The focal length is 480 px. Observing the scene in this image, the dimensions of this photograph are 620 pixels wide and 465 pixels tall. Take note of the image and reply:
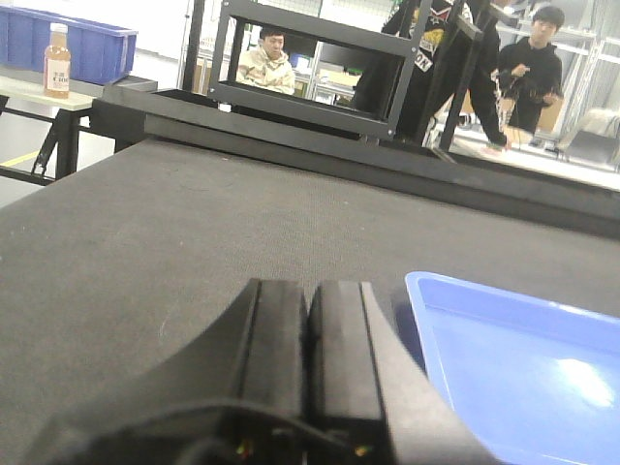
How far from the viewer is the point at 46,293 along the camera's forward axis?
15.83 inches

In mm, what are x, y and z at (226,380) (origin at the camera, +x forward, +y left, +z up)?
(74, 11, -26)

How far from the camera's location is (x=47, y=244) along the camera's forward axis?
483 millimetres

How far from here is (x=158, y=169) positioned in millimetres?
797

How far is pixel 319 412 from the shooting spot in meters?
0.07

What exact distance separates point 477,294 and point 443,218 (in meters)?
0.35

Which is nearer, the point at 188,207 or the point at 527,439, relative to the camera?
the point at 527,439

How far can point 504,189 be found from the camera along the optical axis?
0.96m

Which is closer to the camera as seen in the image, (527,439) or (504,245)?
(527,439)

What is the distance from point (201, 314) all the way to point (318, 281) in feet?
0.51

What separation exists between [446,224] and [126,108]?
67.2 cm

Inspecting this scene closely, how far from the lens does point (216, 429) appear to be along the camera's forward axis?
0.06 metres

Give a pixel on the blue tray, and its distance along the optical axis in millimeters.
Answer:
[524,369], 452 millimeters

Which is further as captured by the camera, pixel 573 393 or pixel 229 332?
pixel 573 393

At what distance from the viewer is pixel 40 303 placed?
15.20 inches

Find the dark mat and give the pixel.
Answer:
(144, 253)

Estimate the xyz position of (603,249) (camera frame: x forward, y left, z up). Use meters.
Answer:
(0.885, -0.559, -0.070)

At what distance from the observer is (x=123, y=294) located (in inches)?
16.79
